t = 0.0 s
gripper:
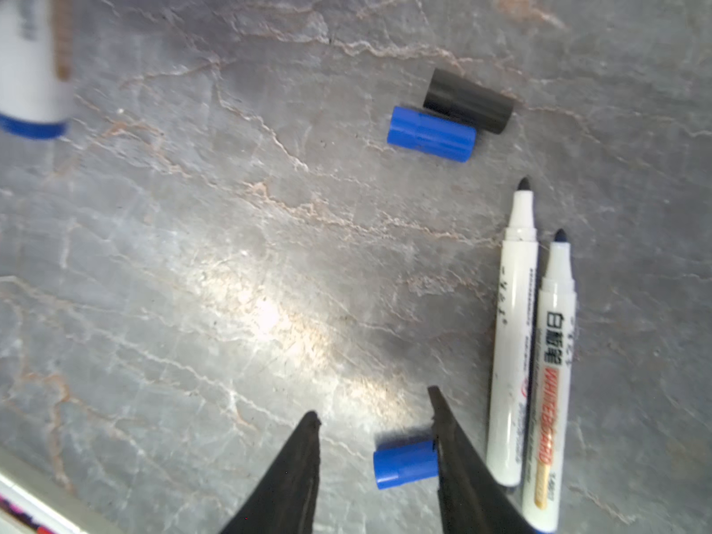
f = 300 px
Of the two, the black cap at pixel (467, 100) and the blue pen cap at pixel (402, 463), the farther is the blue pen cap.
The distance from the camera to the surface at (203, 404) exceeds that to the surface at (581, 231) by 0.028 metres.
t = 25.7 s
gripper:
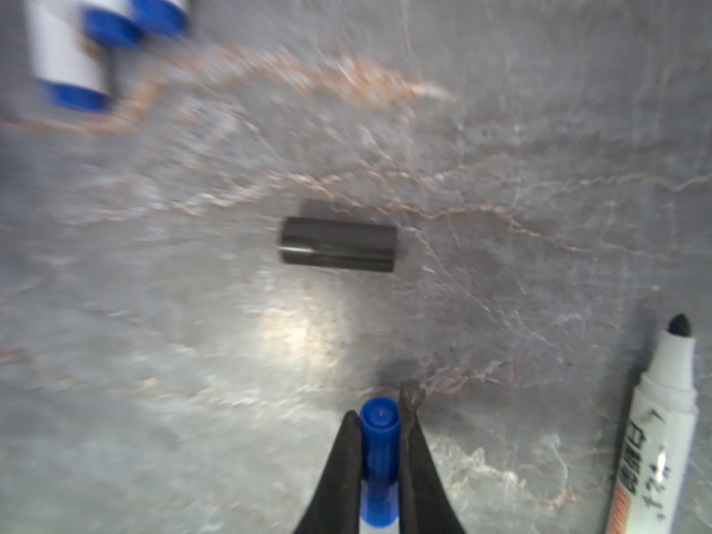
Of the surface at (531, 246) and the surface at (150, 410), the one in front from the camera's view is the surface at (531, 246).
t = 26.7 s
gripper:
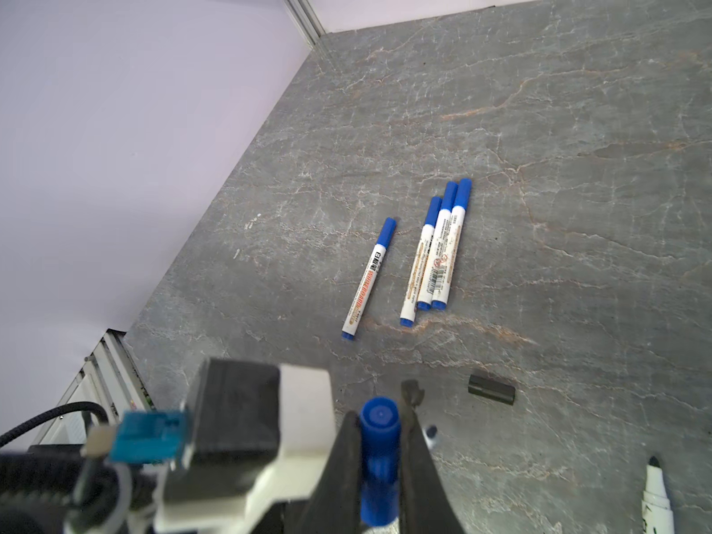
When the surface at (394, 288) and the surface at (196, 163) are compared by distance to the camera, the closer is the surface at (394, 288).
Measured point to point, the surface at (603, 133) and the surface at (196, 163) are 0.640 metres apart.
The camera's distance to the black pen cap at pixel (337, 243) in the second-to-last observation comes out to 0.086 metres.
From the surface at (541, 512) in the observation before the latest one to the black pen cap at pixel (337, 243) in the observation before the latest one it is 0.115 metres.
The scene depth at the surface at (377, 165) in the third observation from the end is 0.130 metres.
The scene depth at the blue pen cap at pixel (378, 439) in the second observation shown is 0.084 metres.
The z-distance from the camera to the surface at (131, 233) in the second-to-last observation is 0.112 metres.
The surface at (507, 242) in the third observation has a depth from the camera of 0.277 metres.
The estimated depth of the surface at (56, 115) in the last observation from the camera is 0.467 metres.
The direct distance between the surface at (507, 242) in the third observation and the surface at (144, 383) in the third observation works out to 0.541 metres.
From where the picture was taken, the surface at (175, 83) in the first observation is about 0.135 metres away.
